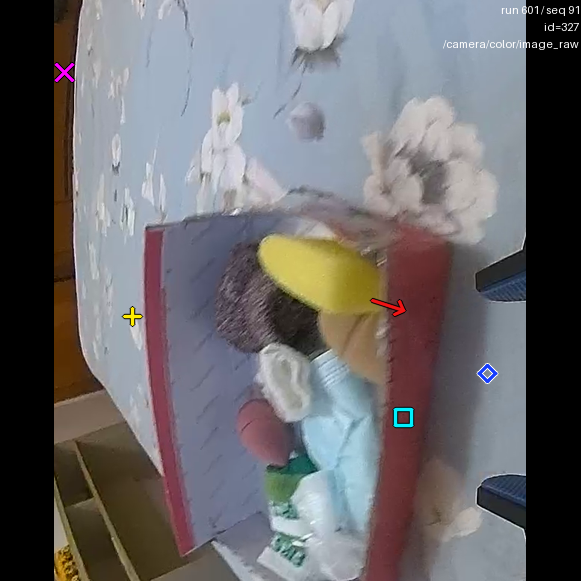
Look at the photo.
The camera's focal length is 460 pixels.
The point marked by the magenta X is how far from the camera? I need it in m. 2.338
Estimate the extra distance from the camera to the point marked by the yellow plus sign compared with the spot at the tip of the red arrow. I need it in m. 0.523
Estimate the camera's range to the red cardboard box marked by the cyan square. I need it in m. 0.220
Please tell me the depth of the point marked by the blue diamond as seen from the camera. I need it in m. 0.211
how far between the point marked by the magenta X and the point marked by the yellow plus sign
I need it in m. 2.428
